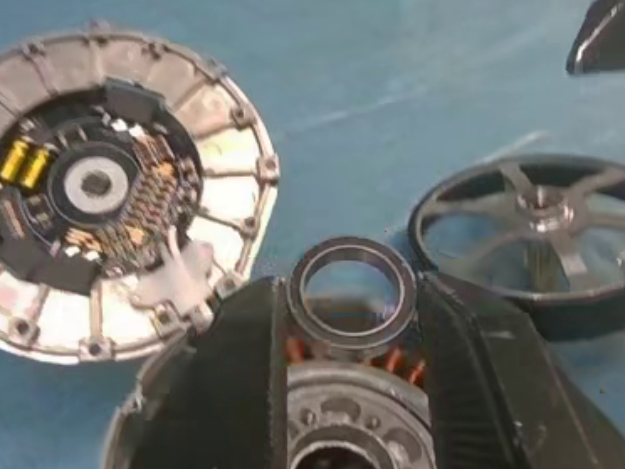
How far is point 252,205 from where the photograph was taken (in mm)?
169

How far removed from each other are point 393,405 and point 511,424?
0.082m

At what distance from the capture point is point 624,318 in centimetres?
18.0

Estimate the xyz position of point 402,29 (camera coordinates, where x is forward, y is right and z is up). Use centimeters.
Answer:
(37.5, 5.1, 11.6)

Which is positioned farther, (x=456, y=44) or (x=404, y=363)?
(x=456, y=44)

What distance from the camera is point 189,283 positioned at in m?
0.157

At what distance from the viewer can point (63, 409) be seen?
0.566ft

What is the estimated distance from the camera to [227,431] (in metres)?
0.066

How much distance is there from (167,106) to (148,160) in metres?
0.016

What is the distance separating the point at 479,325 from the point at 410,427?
2.79 inches

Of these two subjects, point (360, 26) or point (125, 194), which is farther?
point (360, 26)

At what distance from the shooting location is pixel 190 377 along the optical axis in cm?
7.5

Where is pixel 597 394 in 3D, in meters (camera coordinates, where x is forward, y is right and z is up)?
(0.195, 0.082, -0.046)

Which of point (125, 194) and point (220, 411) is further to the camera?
point (125, 194)

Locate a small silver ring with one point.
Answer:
[353,293]

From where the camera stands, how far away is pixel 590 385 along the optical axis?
0.197 m

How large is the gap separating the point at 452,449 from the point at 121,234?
0.108 meters

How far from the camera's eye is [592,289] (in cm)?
18.0
